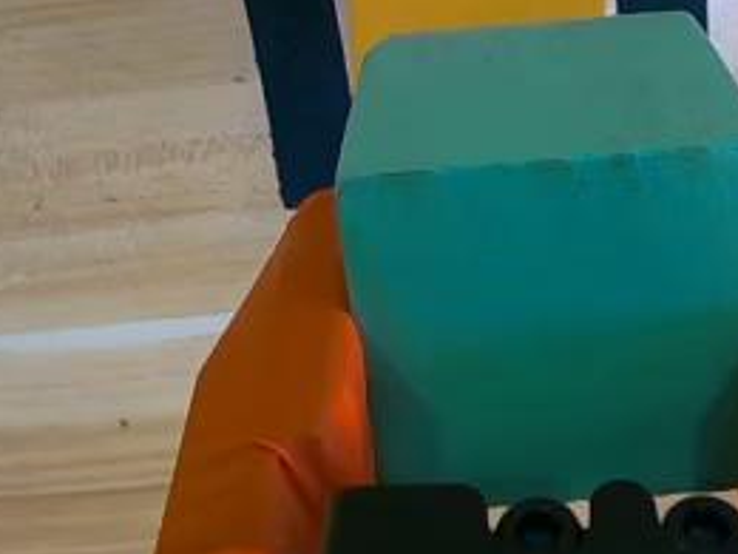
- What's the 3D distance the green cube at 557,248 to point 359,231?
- ~1.9 cm
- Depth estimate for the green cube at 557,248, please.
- ~10.8 cm
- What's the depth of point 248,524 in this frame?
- ~9.4 cm
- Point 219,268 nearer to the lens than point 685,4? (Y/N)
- N
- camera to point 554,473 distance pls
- ~12.1 cm
